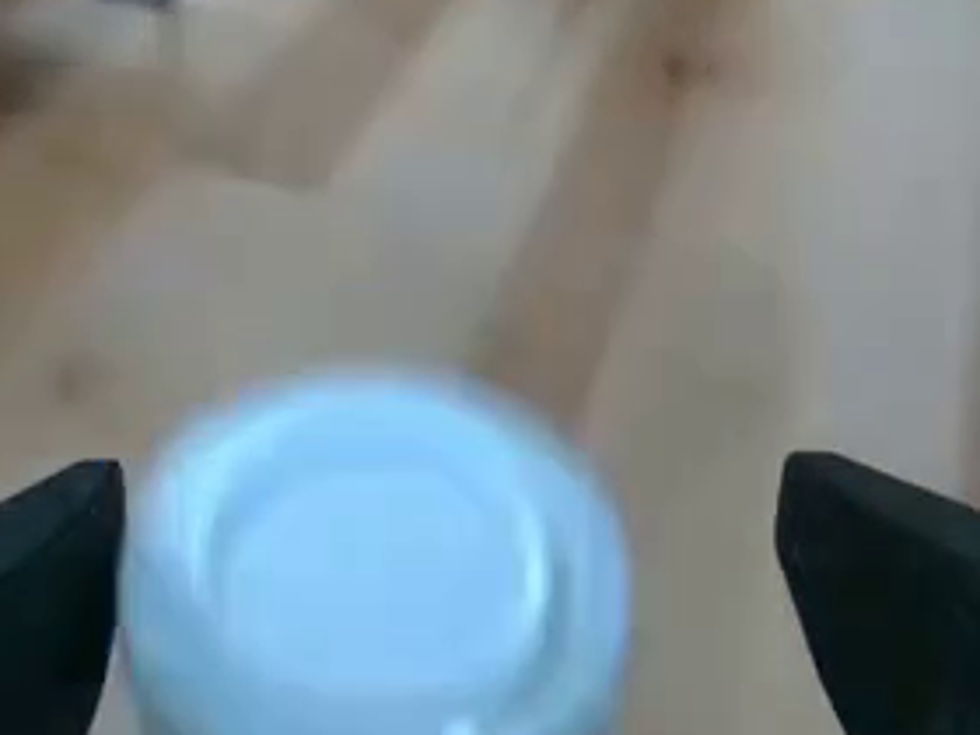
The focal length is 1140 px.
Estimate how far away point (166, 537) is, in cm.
10.1
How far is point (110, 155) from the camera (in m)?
0.33
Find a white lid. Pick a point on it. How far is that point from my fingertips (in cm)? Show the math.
Where the fingertips would meet: at (441, 513), depth: about 11.0 cm
White lid: at (372, 582), depth: about 9.8 cm
Forward = object depth - fingertip depth = 9.8 - 11.0 = -1.2 cm
Right of the fingertips: about -0.7 cm
Down from the fingertips: about 0.4 cm
Straight-line distance = sqrt(forward^2 + right^2 + down^2) = sqrt((-1.2)^2 + (-0.7)^2 + 0.4^2) = 1.4 cm
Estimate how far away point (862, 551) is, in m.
0.09
